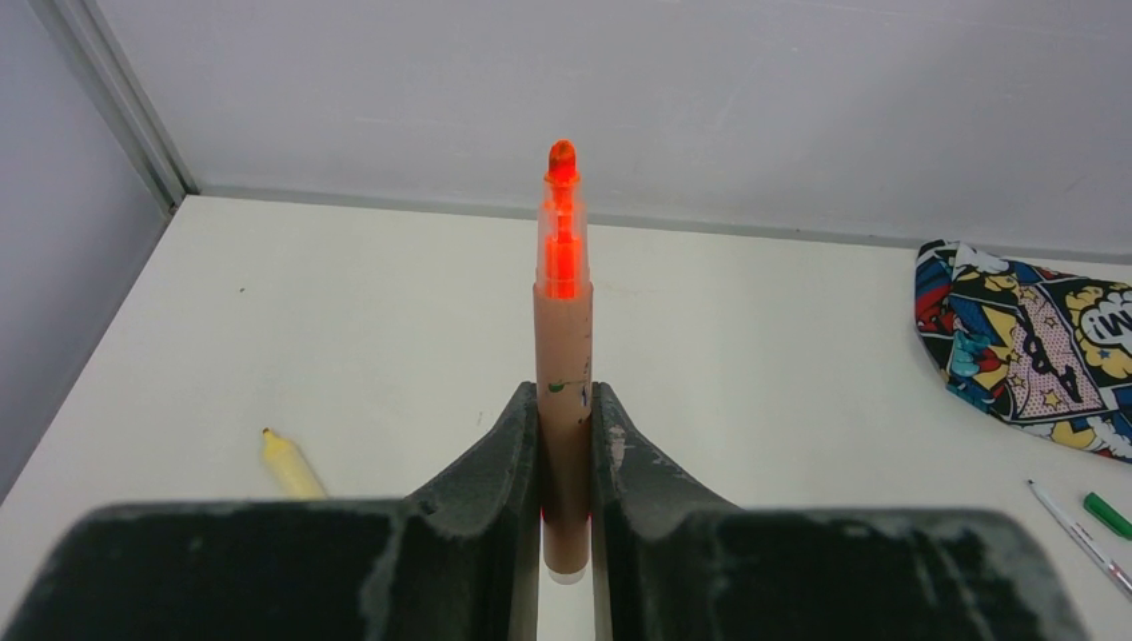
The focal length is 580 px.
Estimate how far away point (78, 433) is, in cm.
43.8
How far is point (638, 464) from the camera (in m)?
0.09
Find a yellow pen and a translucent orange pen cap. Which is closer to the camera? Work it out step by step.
Yellow pen: pixel (293, 473), depth ≈ 42.8 cm
Translucent orange pen cap: pixel (563, 263), depth ≈ 9.8 cm
Comparison: 9.8 < 42.8
Closer to the camera: translucent orange pen cap
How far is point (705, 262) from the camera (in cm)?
61.7
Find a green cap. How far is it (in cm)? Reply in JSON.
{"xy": [1097, 508], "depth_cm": 48.1}
